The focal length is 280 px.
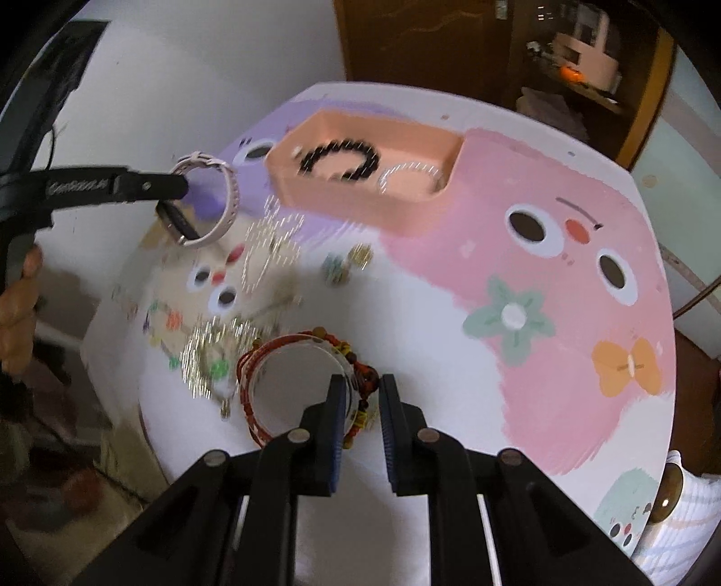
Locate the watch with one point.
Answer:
[228, 199]

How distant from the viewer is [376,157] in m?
0.265

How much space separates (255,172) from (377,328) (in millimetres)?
255

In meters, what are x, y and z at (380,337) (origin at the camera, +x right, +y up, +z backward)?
(0.013, -0.019, -0.192)

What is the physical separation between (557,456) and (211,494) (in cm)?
20.7

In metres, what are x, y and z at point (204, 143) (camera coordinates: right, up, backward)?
(-0.523, 0.556, -0.683)

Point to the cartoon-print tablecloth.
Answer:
(563,361)

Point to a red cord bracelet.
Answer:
[253, 361]

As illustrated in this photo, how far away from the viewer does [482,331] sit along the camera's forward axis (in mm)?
187

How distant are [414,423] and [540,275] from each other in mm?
191

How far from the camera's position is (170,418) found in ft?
0.578

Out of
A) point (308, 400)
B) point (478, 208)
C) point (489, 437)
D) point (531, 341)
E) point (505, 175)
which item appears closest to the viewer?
point (308, 400)

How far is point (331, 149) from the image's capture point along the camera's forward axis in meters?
0.284

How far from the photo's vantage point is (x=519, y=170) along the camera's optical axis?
0.865ft

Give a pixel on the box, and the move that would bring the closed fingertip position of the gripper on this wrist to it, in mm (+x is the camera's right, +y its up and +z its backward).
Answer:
(352, 199), offset (-9, 127, -83)

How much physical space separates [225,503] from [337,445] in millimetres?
39

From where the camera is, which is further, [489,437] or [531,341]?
[531,341]

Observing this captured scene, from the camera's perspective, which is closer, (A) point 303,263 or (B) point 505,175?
(A) point 303,263

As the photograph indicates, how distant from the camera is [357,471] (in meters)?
0.154

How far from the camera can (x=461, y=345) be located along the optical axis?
18.4 centimetres

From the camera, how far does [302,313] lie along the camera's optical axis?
20.6 centimetres
